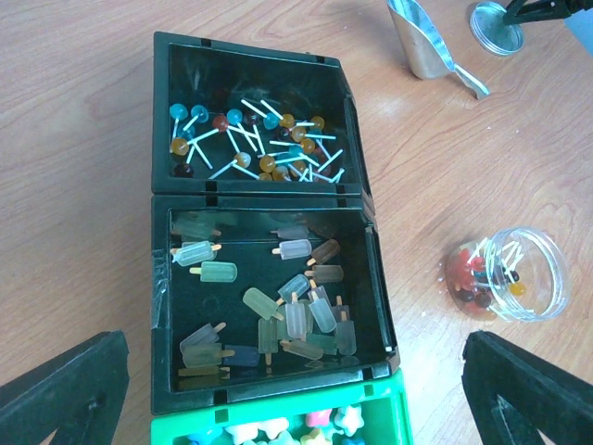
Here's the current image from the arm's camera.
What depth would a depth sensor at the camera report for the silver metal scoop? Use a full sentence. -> Measured from the camera, the silver metal scoop is 38.2 cm away.
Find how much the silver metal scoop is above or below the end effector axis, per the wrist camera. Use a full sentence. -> In the gripper's frame, the silver metal scoop sits relative to its pointing line, up or down, at 8.0 cm up.
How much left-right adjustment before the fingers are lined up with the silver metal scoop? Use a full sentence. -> The lateral move that lines the hand up with the silver metal scoop is 13.7 cm right.
